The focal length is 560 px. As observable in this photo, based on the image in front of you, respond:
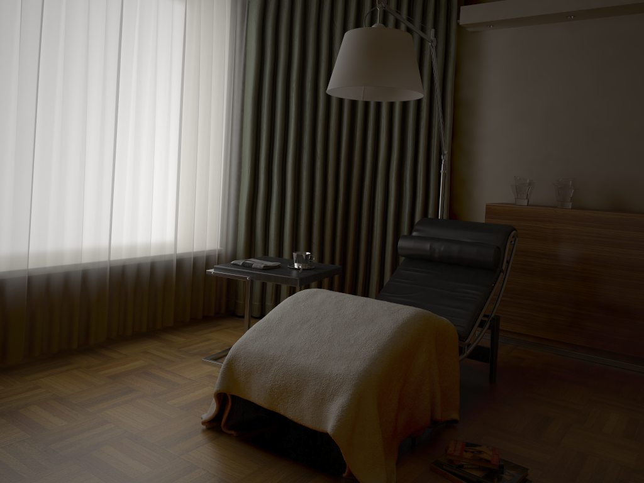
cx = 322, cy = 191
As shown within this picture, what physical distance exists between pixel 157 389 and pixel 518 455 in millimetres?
1571

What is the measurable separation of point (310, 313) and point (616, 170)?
249 cm

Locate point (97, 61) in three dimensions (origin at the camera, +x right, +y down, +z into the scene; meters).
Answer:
(-1.21, -0.70, 2.99)

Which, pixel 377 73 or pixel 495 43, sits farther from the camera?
pixel 495 43

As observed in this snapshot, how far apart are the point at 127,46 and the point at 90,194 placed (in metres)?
0.85

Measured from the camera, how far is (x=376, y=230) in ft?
13.3

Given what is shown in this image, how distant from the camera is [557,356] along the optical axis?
338 cm

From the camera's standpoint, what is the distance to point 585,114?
3.74m

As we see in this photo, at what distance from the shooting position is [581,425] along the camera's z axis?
2411 mm

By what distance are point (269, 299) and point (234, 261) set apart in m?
0.94

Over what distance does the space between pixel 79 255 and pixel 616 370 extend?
9.99ft

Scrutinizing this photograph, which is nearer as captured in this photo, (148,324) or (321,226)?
(148,324)

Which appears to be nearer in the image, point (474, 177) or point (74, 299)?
point (74, 299)

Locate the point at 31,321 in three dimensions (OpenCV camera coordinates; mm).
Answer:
(-1461, 654, 2790)

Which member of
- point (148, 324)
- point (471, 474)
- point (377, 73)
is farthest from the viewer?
point (148, 324)

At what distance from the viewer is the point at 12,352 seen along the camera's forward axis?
8.78 ft

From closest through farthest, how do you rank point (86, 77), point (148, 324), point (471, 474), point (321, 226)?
1. point (471, 474)
2. point (86, 77)
3. point (148, 324)
4. point (321, 226)

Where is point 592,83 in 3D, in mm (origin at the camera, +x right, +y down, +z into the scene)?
(1807, -720, 3717)

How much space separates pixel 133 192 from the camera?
10.5 feet

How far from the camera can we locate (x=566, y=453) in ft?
7.04

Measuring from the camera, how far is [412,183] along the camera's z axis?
4029 mm

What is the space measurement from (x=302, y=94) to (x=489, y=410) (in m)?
2.36

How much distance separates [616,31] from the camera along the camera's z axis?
3.64m
